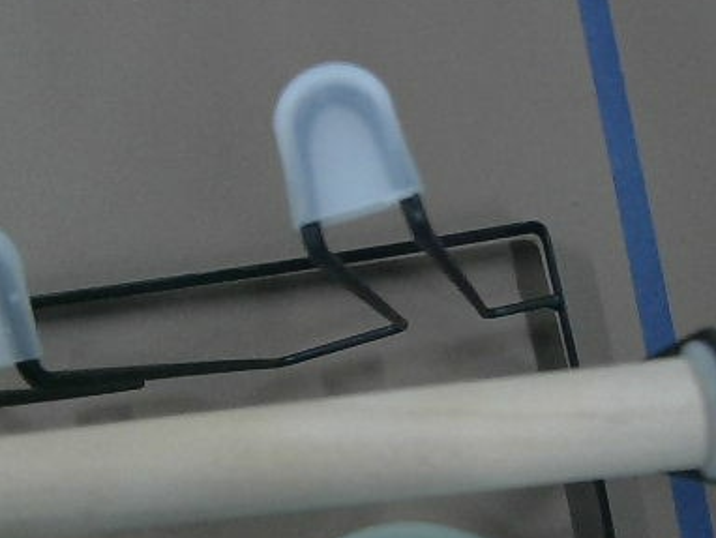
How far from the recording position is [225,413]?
0.113 meters

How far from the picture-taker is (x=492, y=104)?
1.002 ft

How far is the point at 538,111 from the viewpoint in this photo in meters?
0.303

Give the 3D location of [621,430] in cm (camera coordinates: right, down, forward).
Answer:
(3.1, 1.9, 10.3)

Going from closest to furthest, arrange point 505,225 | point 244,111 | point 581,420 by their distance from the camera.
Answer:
point 581,420, point 505,225, point 244,111

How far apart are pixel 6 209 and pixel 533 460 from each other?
0.265 meters

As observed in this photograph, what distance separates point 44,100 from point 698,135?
0.769 feet

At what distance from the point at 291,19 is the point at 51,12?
0.092 m

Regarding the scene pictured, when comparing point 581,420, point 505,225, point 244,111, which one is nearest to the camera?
point 581,420

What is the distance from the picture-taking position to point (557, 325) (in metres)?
0.284

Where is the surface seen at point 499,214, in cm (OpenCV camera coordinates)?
(4.8, -1.9, 29.7)

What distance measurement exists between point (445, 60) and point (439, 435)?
22.7cm

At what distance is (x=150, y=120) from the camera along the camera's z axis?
1.050 ft

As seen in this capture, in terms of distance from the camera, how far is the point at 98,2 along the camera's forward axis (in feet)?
1.091

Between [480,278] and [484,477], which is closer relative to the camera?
[484,477]

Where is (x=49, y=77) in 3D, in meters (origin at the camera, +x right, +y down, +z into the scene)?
(-0.114, -0.071, 0.329)

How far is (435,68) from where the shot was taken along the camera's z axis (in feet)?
1.019

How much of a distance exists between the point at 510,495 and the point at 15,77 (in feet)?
0.767

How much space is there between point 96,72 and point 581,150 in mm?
179

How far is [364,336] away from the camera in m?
0.289

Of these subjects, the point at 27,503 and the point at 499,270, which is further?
the point at 499,270

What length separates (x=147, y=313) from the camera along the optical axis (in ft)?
0.995

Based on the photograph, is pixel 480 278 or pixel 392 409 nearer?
pixel 392 409
